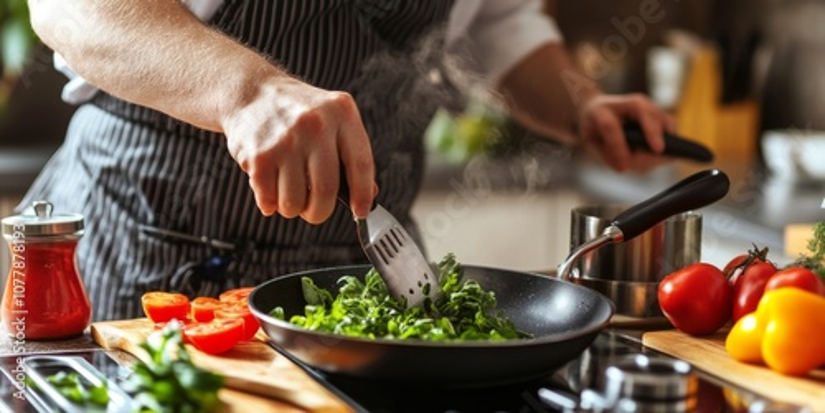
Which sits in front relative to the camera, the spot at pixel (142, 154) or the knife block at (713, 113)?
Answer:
spot at pixel (142, 154)
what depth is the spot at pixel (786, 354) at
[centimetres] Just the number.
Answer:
143.3
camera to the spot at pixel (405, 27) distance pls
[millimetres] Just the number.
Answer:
1920
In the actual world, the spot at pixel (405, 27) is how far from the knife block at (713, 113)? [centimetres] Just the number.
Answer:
126.4
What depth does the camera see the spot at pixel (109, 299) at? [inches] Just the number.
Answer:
75.7
